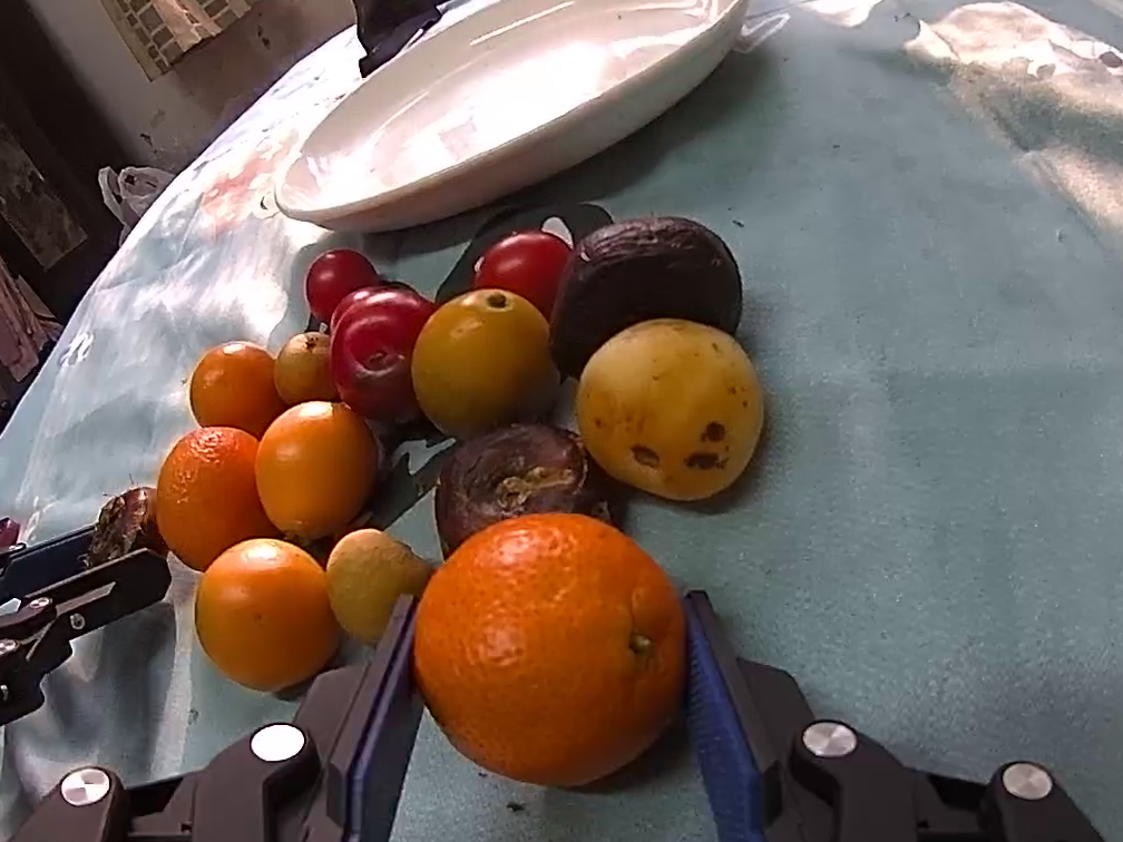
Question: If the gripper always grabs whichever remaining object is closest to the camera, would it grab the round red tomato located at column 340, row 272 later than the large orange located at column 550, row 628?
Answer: Yes.

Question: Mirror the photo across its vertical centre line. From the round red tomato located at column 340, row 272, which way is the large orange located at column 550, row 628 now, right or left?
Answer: Left.

